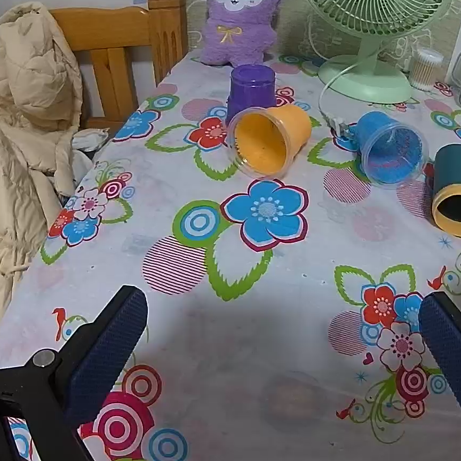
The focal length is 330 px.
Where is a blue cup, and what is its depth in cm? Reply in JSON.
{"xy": [390, 158], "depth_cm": 38.0}
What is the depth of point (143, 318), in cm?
10.5
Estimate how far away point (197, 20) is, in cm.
59.6
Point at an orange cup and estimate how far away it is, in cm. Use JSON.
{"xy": [263, 138], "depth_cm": 38.0}
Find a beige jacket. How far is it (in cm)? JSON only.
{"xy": [29, 81], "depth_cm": 45.6}
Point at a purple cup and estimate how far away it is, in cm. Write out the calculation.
Location: (251, 83)
Edge pixels: (229, 93), (275, 93)
Apparent span = 275 - 229 = 46 px
True span ≈ 5.4 cm
Depth = focal length · true span / apparent span = 330 · 5.4 / 46 = 38.7 cm
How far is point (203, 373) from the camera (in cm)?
20.5
